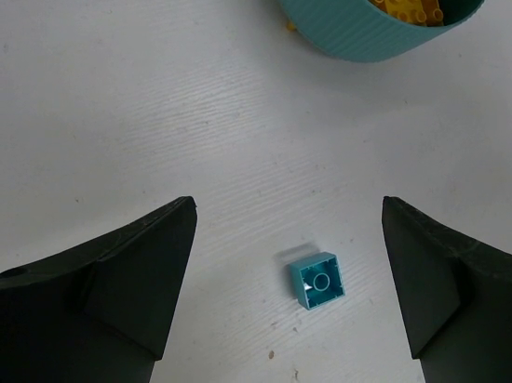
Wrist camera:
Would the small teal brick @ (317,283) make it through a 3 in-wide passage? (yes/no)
yes
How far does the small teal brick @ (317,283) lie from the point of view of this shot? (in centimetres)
27.5 cm
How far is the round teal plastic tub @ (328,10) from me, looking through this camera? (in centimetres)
22.7 cm
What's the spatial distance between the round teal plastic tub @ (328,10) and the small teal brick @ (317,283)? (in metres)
0.192 m
